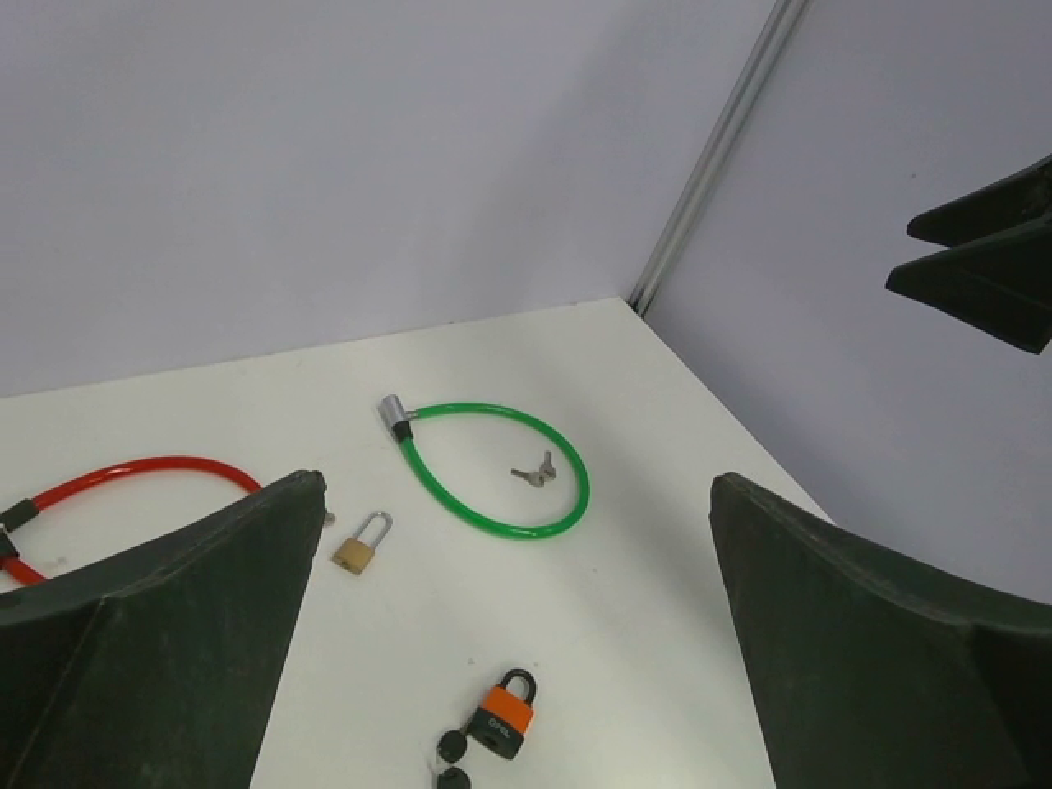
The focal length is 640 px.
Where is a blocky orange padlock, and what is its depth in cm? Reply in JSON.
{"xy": [498, 724], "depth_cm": 52.0}
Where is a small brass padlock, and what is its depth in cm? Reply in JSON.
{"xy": [355, 551], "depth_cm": 60.7}
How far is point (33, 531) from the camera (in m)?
0.544
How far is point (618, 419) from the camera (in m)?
0.866
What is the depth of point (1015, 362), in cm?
69.3
